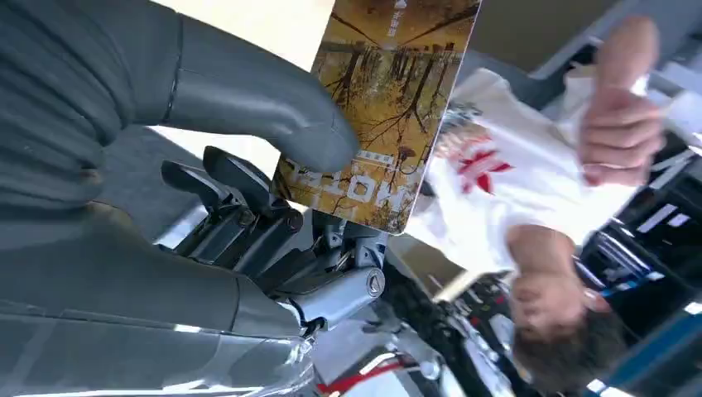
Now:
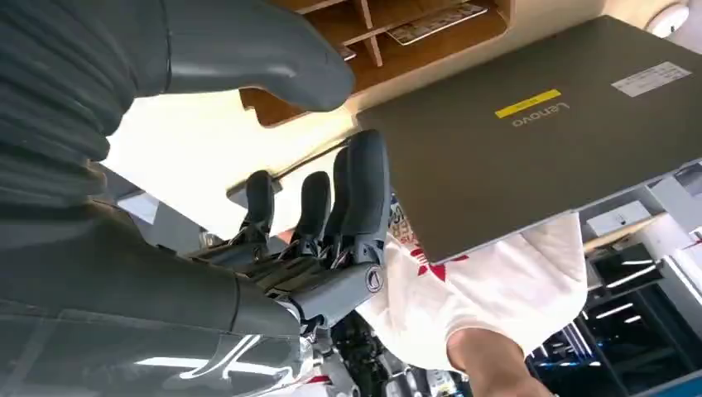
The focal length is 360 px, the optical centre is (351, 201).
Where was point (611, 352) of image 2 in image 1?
[670, 259]
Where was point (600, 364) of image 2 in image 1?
[664, 275]
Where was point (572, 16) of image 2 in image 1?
out of view
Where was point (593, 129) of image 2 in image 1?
out of view
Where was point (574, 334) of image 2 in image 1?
[623, 253]
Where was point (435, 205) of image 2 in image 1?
[514, 33]
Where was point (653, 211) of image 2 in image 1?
[673, 96]
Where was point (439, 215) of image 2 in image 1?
[524, 37]
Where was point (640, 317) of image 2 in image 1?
[690, 218]
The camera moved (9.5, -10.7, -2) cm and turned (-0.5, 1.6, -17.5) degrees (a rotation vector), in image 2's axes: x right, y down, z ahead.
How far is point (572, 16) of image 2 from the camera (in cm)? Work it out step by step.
In image 1: out of view, so can't triangulate
Depth ≈ 44.2 cm
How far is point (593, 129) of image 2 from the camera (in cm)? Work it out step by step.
In image 1: out of view, so can't triangulate
Depth ≈ 34.1 cm
